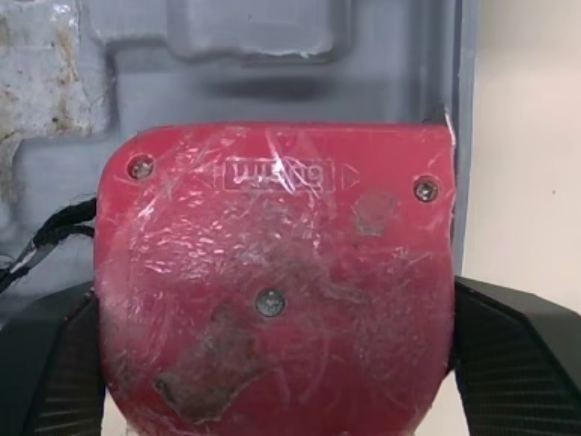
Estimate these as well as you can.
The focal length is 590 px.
**Report the depth value at the surface at [352, 142]. [millimetres] Use a full sentence.**
The photo places the surface at [352, 142] at a depth of 93 millimetres.

**Need the closer of the surface at [250, 89] and the surface at [128, 245] to the camera. Use a full sentence.**
In the comparison between the surface at [250, 89] and the surface at [128, 245], the closer to the camera is the surface at [128, 245].

**Checking: how far is the surface at [62, 298] from my camera right now, in millimetres? Use a full sentence.**
The z-distance from the camera to the surface at [62, 298] is 88 millimetres.

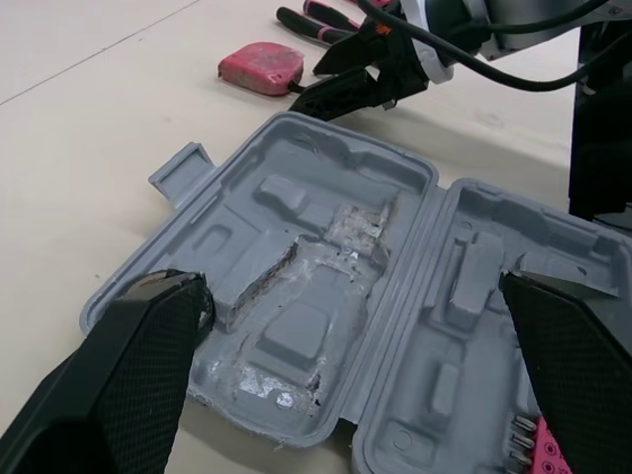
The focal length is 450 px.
**Report the depth value at the surface at [321, 14]. [millimetres] Use a full sentence.**
The photo places the surface at [321, 14] at a depth of 477 millimetres.

**Need the closer of the surface at [164, 227] and the surface at [494, 441] to the camera. Use a full sentence.**
In the comparison between the surface at [164, 227] and the surface at [494, 441], the closer to the camera is the surface at [494, 441].

**Checking: how far is the surface at [491, 135] from my camera right now, in millimetres? Use a full sentence.**
The z-distance from the camera to the surface at [491, 135] is 368 millimetres.

